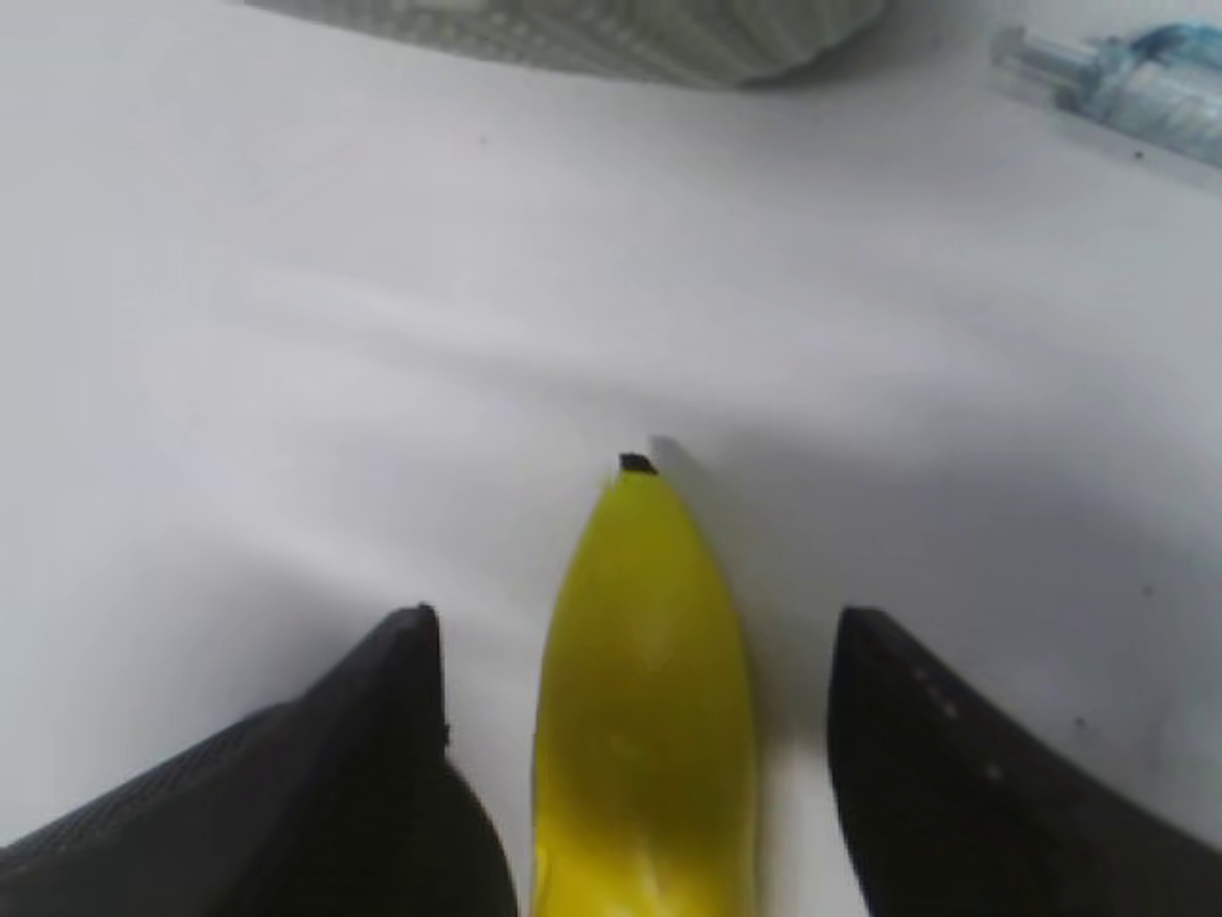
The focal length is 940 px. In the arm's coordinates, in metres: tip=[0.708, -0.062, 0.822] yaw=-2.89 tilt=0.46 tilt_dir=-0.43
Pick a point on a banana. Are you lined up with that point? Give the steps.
Banana: at (648, 717)
Where the gripper would land: (664, 669)
Error right in the image: about -0.002 m
Error up in the image: about -0.007 m
Image right, in the arm's axes = (cos(yaw), sin(yaw)) = (cos(-2.89), sin(-2.89)) = (-0.969, -0.249)
Image up, in the arm's axes = (-sin(yaw), cos(yaw)) = (0.249, -0.969)
Move = error right * image right + error up * image up = -0.002 * (-0.969, -0.249) + (-0.007) * (0.249, -0.969) = (0.000, 0.007) m
New position = tip + move = (0.708, -0.062) + (0.000, 0.007) = (0.708, -0.055) m
Length of the move = sqrt(0.000^2 + 0.007^2) = 0.007 m
Lined up (within 0.02 m)? 0.007 < 0.02, so yes
